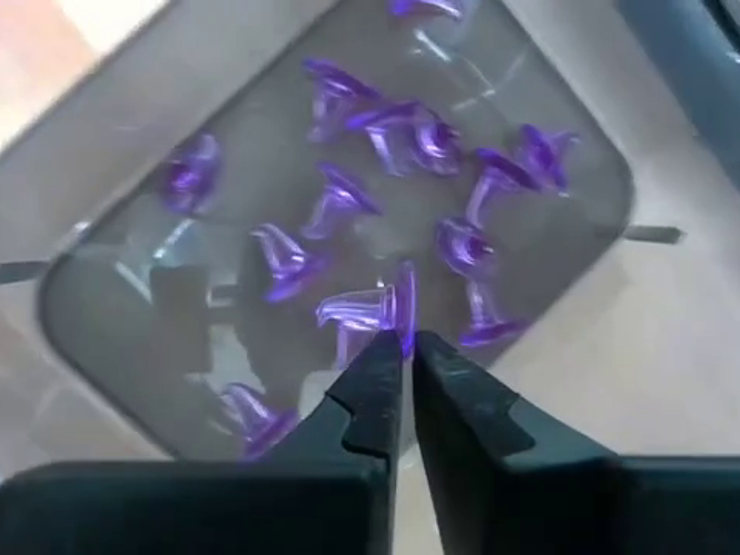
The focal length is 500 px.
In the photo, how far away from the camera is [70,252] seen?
0.482 ft

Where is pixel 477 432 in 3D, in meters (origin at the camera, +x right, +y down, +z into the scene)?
(0.014, 0.020, 0.066)

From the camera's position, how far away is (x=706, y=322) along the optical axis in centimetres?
17.7

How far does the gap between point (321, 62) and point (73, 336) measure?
0.111 m

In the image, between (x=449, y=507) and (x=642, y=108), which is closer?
(x=449, y=507)

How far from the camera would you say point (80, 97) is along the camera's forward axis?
0.144 metres

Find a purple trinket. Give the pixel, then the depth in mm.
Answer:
(387, 306), 158 mm

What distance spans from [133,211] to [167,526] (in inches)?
5.20

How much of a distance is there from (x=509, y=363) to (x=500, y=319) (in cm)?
1.5

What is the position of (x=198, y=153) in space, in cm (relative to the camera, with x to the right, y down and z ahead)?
(-5.1, -3.7, 14.9)

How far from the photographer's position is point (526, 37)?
160 millimetres

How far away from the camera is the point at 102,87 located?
145 millimetres

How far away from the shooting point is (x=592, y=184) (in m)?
0.166

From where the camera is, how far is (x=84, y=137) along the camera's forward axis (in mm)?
145

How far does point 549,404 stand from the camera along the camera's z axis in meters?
0.171

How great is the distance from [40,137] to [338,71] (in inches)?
3.51

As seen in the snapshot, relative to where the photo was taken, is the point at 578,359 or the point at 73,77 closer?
the point at 73,77
